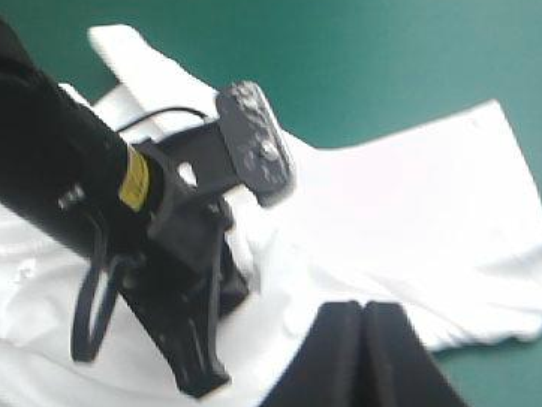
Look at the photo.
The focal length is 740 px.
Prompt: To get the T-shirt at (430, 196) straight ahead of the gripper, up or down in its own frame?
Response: Move down.

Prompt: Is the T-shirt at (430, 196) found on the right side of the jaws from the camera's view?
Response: yes

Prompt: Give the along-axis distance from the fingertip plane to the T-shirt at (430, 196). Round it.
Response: It's 0.37 m.

